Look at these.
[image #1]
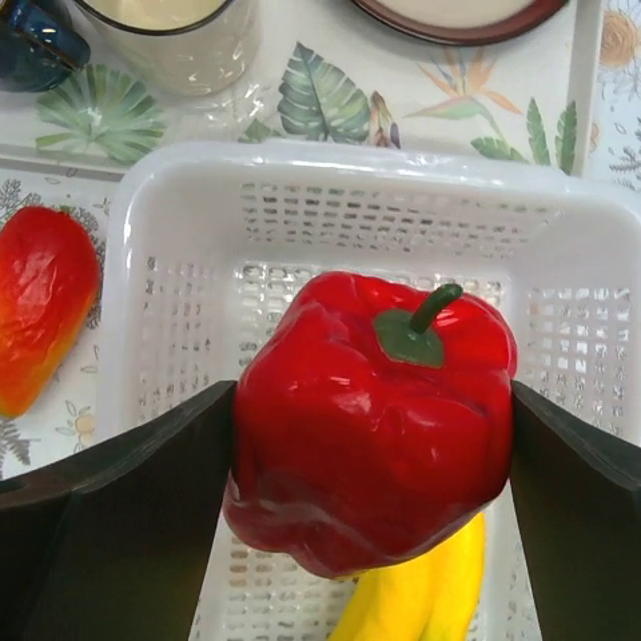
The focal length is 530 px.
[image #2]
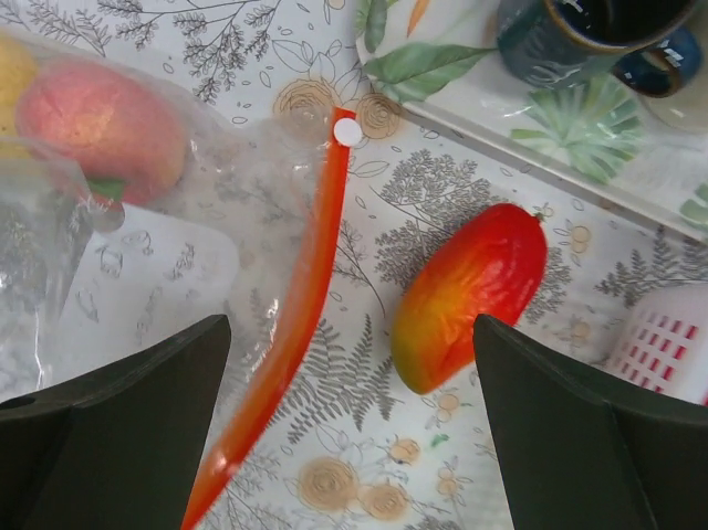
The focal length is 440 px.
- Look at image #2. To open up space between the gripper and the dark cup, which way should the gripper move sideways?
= left
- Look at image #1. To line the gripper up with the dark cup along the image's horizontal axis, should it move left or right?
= left
